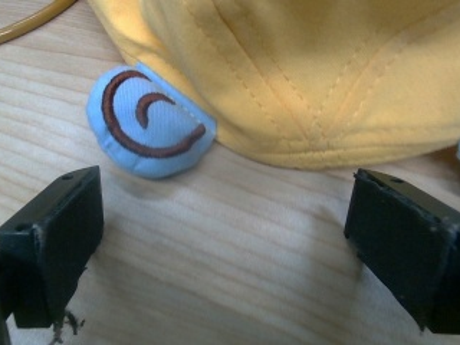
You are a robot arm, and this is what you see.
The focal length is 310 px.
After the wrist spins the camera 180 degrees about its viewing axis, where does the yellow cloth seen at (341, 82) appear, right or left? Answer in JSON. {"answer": "left"}
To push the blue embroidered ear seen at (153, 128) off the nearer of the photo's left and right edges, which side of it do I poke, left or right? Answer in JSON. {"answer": "right"}
